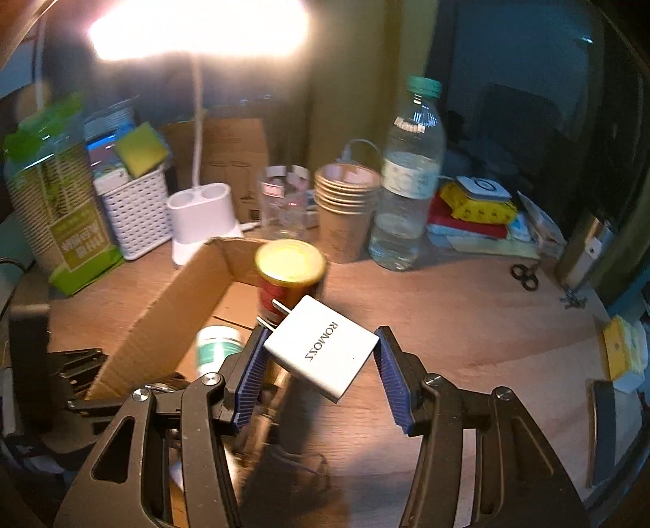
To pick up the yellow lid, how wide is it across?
Approx. 5.8 centimeters.
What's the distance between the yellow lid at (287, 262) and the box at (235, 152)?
Approx. 19.8 centimeters.
